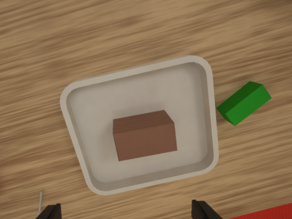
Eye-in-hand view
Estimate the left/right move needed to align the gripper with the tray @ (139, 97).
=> 18 mm to the right.
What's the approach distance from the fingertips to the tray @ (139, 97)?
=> 137 mm.
